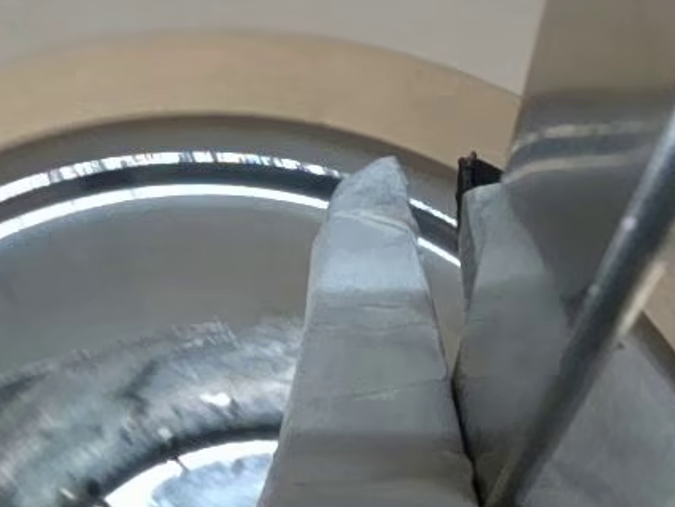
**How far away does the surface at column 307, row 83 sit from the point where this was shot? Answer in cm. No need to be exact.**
Approximately 25 cm

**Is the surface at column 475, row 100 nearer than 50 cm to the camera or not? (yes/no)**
Yes

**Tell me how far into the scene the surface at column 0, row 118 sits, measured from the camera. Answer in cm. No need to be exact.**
Approximately 25 cm

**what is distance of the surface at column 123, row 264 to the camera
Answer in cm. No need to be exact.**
Approximately 23 cm

